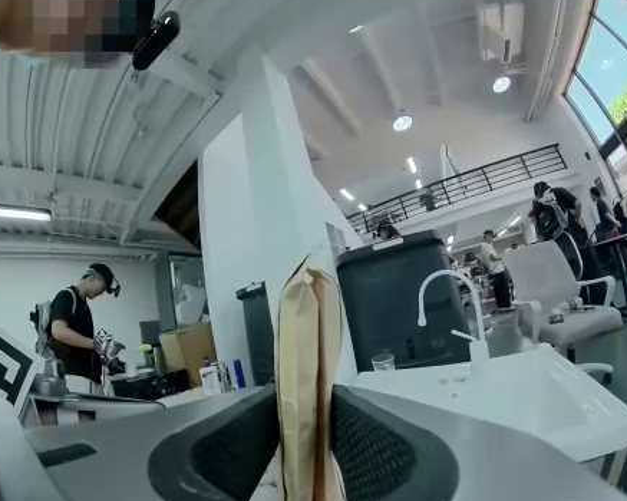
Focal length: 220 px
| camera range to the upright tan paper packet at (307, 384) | 7.8cm. |
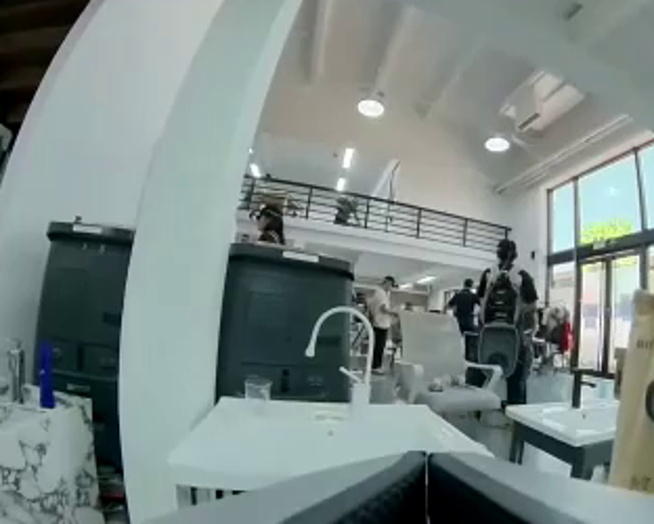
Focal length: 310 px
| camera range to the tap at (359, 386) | 96.8cm. |
